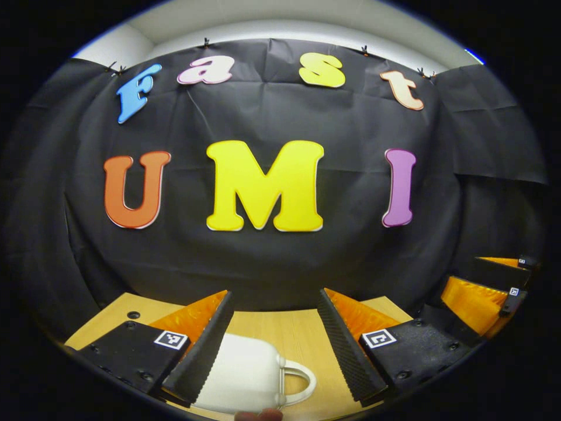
How far back from the lens is the point at (309, 192)?
Options: 25 centimetres | 247 centimetres | 114 centimetres | 53 centimetres
53 centimetres

Depth to the wooden worktop at (305, 334), please.
Options: 45 centimetres | 21 centimetres | 66 centimetres | 31 centimetres
45 centimetres

depth from camera for the point at (203, 190)
Options: 51 centimetres | 109 centimetres
51 centimetres

If I'm looking through this camera, how far away is the point at (380, 186)?
Options: 26 centimetres | 55 centimetres
55 centimetres

How far is the point at (380, 186) from the wooden worktop at (305, 334)?
Options: 58 centimetres | 145 centimetres | 92 centimetres
58 centimetres

depth of the point at (407, 108)
Options: 76 centimetres | 53 centimetres
53 centimetres

How far does the camera sit from the point at (377, 304)?
Options: 30 centimetres | 16 centimetres | 58 centimetres | 8 centimetres
58 centimetres

Need depth of the point at (348, 92) from the camera.
Options: 83 centimetres | 52 centimetres | 133 centimetres | 213 centimetres
52 centimetres

